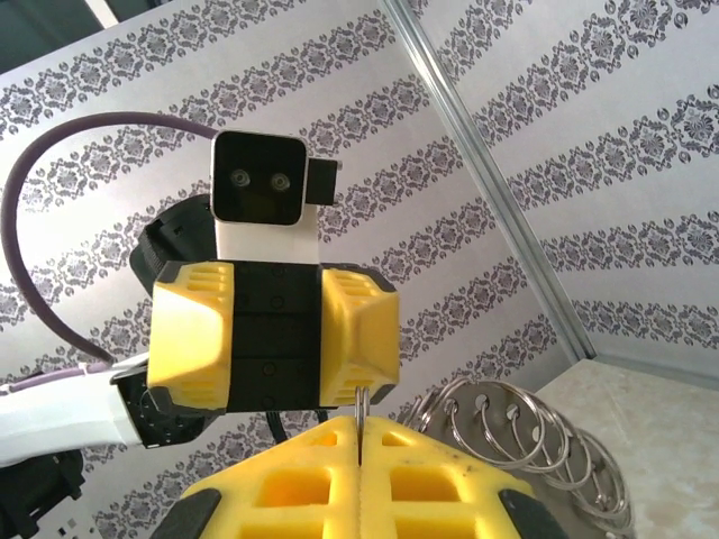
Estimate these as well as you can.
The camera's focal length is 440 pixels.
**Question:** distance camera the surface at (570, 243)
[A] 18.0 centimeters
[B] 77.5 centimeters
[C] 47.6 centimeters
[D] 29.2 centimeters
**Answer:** [B] 77.5 centimeters

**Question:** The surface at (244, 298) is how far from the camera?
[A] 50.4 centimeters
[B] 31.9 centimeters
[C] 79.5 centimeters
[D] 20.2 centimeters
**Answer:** [D] 20.2 centimeters

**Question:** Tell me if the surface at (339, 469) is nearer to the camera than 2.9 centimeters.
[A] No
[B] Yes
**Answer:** [A] No

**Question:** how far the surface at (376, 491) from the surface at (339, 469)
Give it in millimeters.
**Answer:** 8 millimeters.

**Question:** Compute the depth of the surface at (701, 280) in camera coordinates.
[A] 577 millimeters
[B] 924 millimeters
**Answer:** [A] 577 millimeters

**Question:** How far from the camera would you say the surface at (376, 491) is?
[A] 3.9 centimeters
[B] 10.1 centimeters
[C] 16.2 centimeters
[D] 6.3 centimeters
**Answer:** [D] 6.3 centimeters

